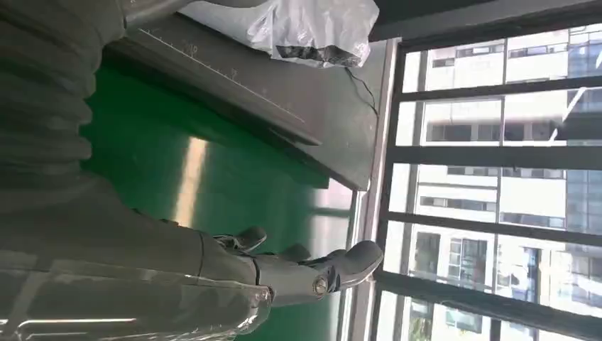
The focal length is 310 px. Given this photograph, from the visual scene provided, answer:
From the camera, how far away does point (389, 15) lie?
1.290 ft

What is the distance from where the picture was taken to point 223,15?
0.257 metres

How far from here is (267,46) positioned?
12.07 inches

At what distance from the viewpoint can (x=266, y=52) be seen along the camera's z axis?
349 mm

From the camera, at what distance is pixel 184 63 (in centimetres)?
25.9

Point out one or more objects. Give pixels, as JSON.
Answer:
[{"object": "parcel", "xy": [313, 24]}]
